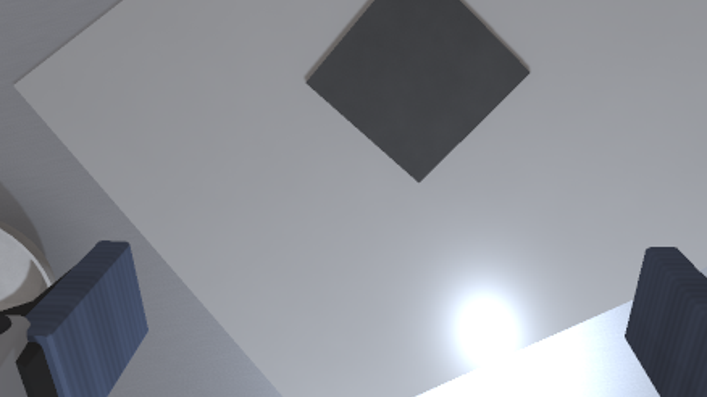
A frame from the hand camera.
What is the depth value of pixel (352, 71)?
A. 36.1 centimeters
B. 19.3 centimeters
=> A
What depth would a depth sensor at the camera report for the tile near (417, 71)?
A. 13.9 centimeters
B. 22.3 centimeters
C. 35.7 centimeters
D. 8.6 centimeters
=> C
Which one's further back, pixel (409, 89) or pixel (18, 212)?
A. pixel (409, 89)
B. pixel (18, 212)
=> B
